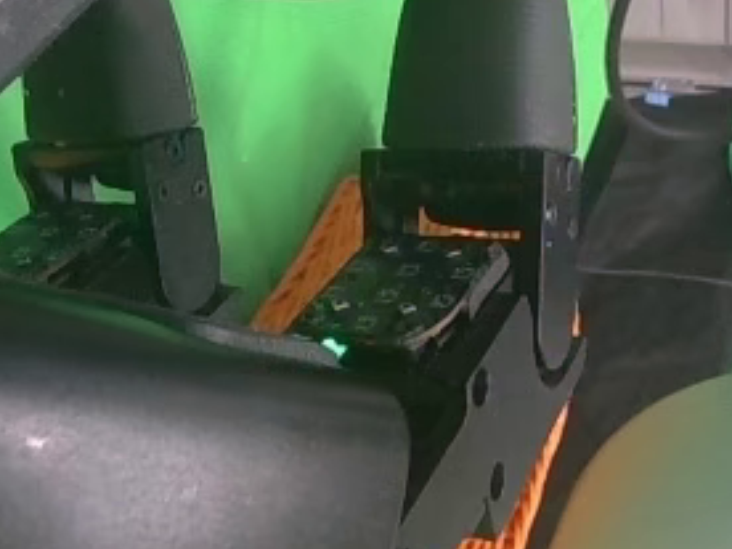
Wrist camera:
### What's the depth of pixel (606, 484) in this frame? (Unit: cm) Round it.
Maybe 33 cm.

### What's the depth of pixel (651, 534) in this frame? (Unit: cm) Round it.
Maybe 30 cm.

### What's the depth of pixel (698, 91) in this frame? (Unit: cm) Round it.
Maybe 134 cm.

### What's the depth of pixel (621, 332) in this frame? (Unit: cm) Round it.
Maybe 115 cm.

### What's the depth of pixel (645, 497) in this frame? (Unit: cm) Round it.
Maybe 31 cm.

